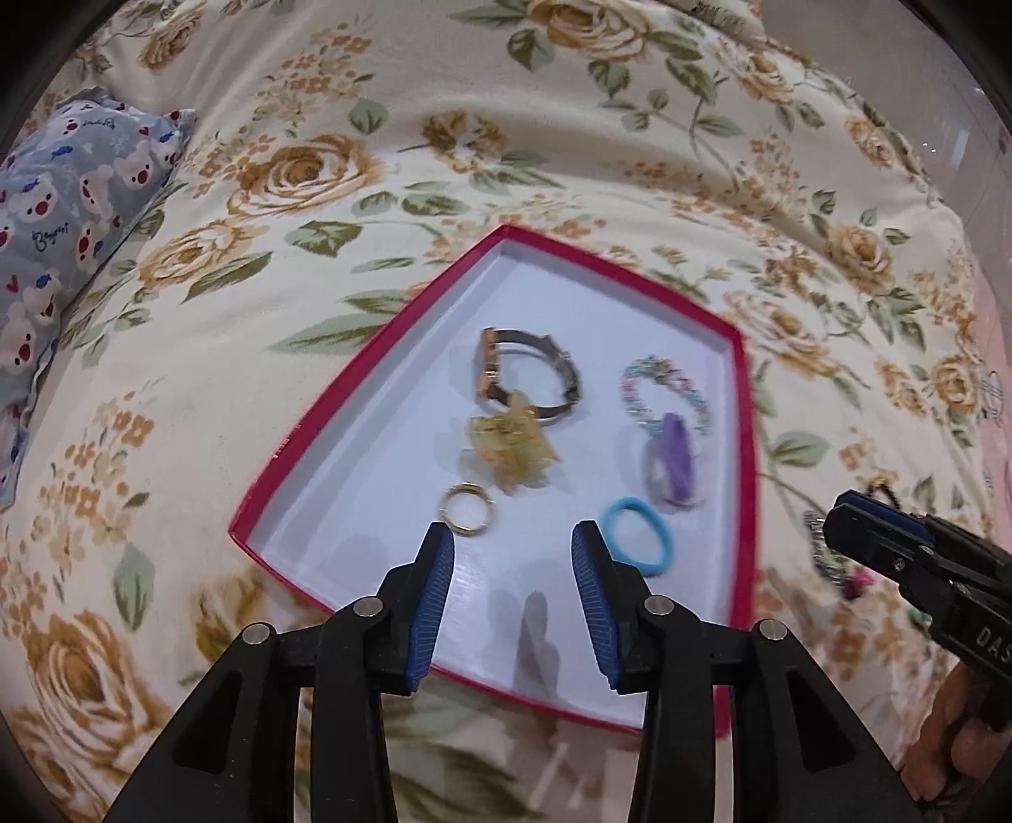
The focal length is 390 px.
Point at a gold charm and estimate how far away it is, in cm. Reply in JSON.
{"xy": [511, 441], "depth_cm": 16.9}
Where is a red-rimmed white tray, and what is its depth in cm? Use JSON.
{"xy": [342, 504], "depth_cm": 16.0}
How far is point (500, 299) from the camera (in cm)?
26.3
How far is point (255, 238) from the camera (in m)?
0.29
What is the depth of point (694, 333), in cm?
28.5
